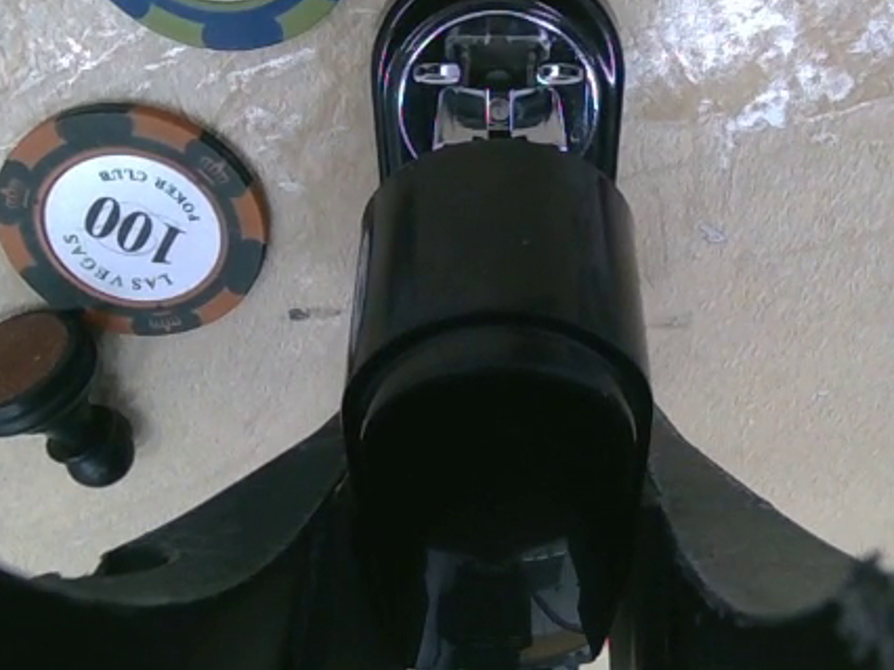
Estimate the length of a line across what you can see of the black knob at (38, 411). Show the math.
Real size ≈ 2.6 cm
Opposite edges: (2, 322), (60, 464)
Apparent size = √((60 - 2)² + (464 - 322)²) = 153 px
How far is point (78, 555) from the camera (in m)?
0.174
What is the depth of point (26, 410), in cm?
13.2
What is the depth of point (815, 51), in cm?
14.0
